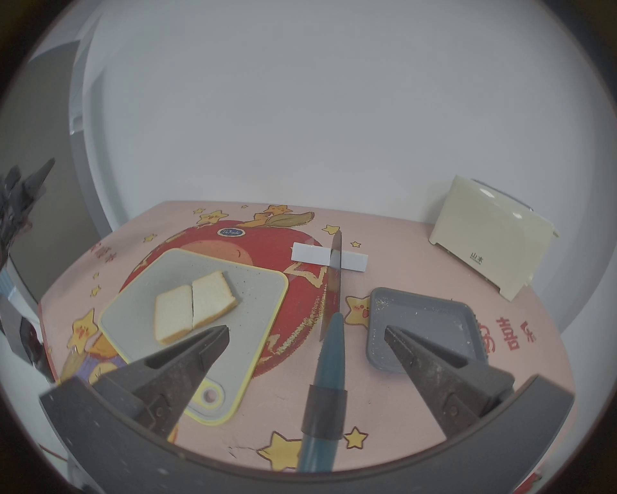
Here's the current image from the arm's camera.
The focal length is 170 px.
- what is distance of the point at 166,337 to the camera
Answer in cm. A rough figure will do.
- The depth is 14 centimeters.
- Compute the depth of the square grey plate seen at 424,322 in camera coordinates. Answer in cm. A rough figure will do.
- It's roughly 18 centimeters from the lens.
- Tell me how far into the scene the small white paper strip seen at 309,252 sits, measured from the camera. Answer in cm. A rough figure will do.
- Looks like 26 centimeters.
